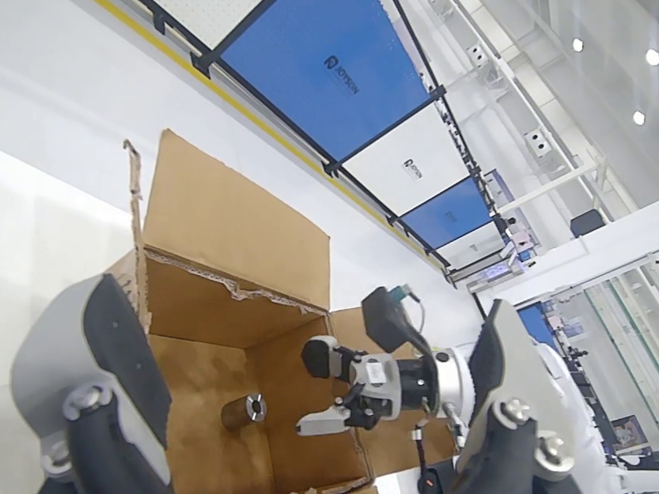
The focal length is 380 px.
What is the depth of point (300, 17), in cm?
216.8
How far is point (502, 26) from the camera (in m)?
5.505
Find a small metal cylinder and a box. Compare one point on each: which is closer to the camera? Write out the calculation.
Small metal cylinder: pixel (244, 410), depth ≈ 48.6 cm
Box: pixel (237, 271), depth ≈ 41.7 cm
Comparison: 41.7 < 48.6
Closer to the camera: box
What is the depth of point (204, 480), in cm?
45.0
